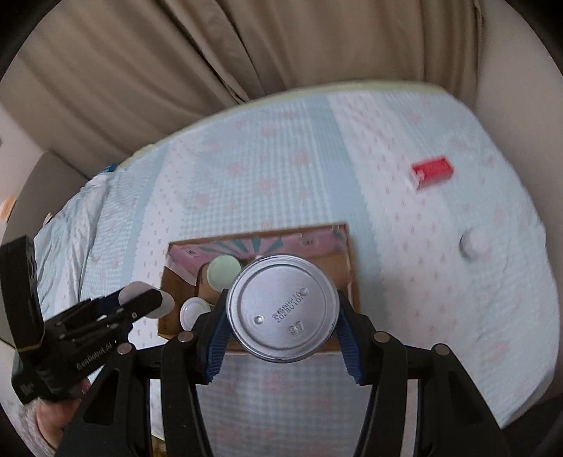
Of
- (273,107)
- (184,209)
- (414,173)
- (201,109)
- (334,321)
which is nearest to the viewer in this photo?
(334,321)

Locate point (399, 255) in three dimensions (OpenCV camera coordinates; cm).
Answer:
(19.8, 2.6, 32.1)

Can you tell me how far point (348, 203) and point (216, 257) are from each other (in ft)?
0.861

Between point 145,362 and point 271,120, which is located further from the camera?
point 271,120

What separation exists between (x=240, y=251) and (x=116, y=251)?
0.462 metres

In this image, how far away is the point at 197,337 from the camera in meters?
0.075

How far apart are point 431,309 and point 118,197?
0.984m

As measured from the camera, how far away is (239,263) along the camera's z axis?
0.389 metres

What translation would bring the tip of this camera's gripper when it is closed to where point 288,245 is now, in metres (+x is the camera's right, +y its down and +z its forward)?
(0.009, -0.028, 0.194)

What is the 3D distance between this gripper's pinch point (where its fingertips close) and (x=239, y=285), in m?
0.043

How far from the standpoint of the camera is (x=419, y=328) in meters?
0.264

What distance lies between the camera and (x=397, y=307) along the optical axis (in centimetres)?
29.0

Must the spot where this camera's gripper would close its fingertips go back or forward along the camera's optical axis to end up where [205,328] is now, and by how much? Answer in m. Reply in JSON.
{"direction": "back", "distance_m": 0.049}

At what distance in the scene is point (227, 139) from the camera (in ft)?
1.842

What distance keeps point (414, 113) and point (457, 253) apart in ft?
1.325

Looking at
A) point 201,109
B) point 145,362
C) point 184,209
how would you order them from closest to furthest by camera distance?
point 145,362
point 184,209
point 201,109

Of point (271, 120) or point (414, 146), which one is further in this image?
point (271, 120)

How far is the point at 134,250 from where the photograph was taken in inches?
19.35

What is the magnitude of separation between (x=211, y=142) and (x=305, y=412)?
0.696 m

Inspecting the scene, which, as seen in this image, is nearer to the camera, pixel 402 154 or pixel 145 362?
pixel 145 362

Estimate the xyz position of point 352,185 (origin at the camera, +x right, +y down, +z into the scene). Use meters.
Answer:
(0.138, -0.106, 0.397)

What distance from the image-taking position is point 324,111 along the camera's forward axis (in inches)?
19.93

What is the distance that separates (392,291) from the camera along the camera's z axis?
30.2cm

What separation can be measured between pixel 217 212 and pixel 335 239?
0.271m

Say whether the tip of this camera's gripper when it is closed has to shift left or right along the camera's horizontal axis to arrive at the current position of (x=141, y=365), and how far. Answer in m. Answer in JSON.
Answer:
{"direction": "left", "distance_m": 0.055}

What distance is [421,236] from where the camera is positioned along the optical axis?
12.62 inches

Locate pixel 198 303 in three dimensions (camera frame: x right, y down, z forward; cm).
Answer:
(-13.9, 10.7, 33.2)
